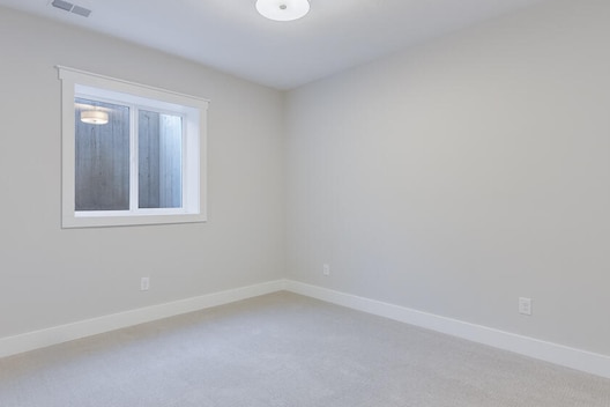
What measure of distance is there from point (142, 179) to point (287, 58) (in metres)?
1.84

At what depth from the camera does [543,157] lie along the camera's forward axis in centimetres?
263

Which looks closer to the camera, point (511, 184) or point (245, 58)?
point (511, 184)

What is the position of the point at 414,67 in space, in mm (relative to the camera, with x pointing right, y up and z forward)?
(976, 1221, 3332)

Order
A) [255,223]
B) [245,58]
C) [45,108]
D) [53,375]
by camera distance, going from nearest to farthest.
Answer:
[53,375], [45,108], [245,58], [255,223]

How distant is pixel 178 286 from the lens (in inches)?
142

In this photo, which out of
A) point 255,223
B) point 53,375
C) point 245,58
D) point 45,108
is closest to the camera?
point 53,375

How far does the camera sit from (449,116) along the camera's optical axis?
10.2 feet

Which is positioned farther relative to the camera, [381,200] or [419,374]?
[381,200]

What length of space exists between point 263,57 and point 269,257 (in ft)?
7.42

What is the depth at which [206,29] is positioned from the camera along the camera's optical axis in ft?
9.66

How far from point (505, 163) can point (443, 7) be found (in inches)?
48.4

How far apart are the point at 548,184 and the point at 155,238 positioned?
323cm

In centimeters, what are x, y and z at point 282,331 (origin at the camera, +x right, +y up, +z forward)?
(-19, -107, 317)

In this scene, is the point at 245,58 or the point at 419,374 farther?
the point at 245,58

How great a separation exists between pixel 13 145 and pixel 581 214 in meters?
3.96

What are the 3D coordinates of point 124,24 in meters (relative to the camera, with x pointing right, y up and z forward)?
(-1.43, 1.41, 2.86)

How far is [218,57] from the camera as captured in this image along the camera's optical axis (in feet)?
11.6

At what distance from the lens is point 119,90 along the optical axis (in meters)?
3.16

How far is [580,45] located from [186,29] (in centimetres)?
284

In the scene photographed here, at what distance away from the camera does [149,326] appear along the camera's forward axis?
10.7 ft

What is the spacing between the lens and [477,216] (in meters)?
2.98

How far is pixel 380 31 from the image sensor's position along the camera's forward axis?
3027 mm
